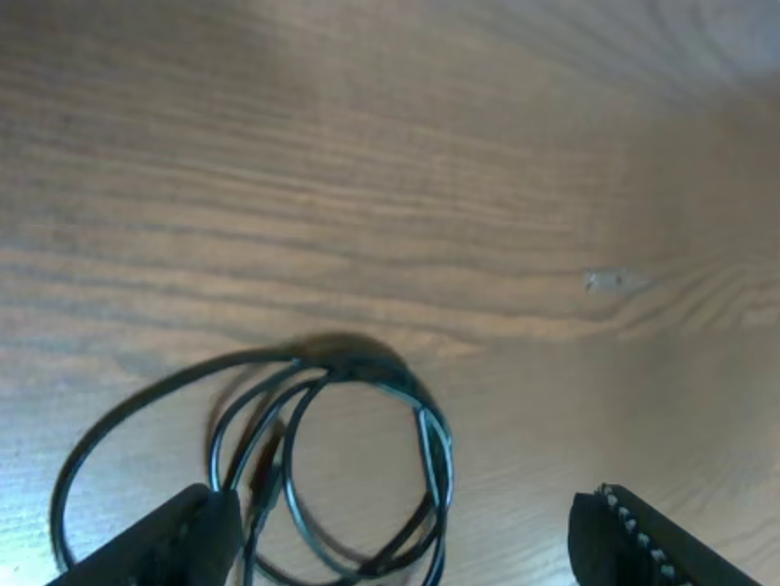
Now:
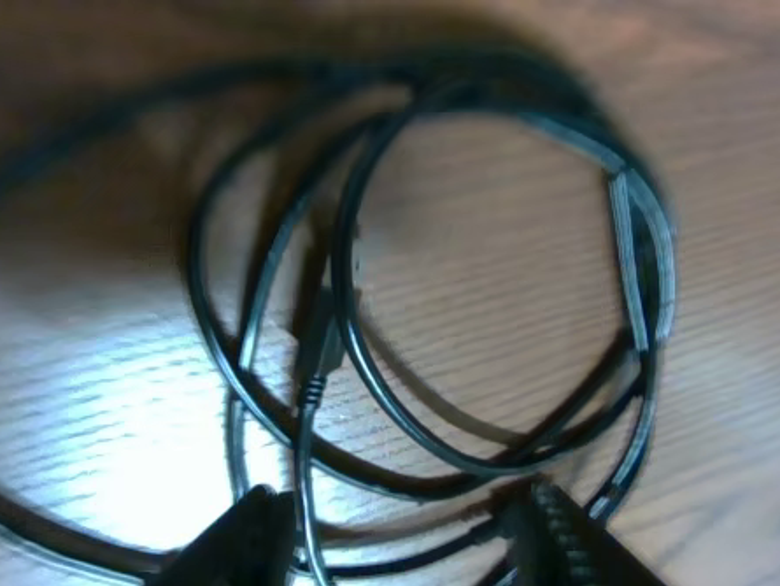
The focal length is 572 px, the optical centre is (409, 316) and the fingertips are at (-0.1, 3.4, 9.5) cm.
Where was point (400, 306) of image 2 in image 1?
[306, 476]
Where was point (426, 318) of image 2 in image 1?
[319, 483]
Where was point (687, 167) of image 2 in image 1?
[456, 404]
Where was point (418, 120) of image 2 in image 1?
[328, 385]
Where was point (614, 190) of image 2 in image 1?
[420, 416]
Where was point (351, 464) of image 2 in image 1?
[275, 570]
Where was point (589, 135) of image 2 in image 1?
[404, 392]
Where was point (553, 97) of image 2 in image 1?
[388, 374]
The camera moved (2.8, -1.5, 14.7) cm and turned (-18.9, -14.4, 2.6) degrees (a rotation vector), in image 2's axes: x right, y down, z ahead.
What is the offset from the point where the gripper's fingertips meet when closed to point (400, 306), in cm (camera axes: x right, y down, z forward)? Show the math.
In image 1: (306, 476)
Lens distortion: small
With the camera's turn undone = (306, 476) rotated by (18.9, 14.4, -2.6) degrees = (456, 283)
Parallax in x = 456 - 400 = 56 px
Pixels from centre = 456 - 409 = 47 px
Depth = (focal length * move right - pixels from centre * move ahead) / parallax = (572 * 2.8 - 47 * 14.7) / 56 = (1601.6 - 690.9) / 56 = 910.7 / 56 = 16.3 cm
Right of the camera = (x - centre x) * depth / focal length = (400 - 409) * 16.3 / 572 = -0.3 cm
Down from the camera = (y - centre y) * depth / focal length = (306 - 316) * 16.3 / 572 = -0.3 cm
From the fingertips = (right, down, depth) - fingertips = (-0.3, -0.3, 16.3) - (-0.1, 3.4, 9.5) = (-0.2, -3.7, 6.8) cm
Between the fingers? no
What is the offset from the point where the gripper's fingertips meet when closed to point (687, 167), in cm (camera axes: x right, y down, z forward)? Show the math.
In image 1: (456, 404)
Lens distortion: small
With the camera's turn undone = (456, 404) rotated by (18.9, 14.4, -2.6) degrees = (609, 206)
Parallax in x = 609 - 687 = -78 px
Pixels from centre = 609 - 409 = 200 px
Depth = (focal length * move right - pixels from centre * move ahead) / parallax = (572 * 2.8 - 200 * 14.7) / (-78) = (1601.6 - 2940) / (-78) = -1338.4 / (-78) = 17.2 cm
Right of the camera = (x - centre x) * depth / focal length = (687 - 409) * 17.2 / 572 = 8.4 cm
Down from the camera = (y - centre y) * depth / focal length = (167 - 316) * 17.2 / 572 = -4.5 cm
From the fingertips = (right, down, depth) - fingertips = (8.4, -4.5, 17.2) - (-0.1, 3.4, 9.5) = (8.5, -7.9, 7.7) cm
Between the fingers? no
